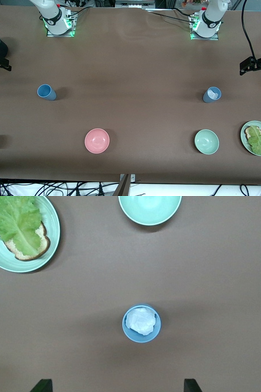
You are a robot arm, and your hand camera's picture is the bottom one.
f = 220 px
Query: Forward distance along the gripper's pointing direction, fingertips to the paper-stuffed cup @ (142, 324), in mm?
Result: about 343 millimetres
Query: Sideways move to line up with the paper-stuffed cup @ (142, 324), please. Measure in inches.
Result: 1.2 inches right
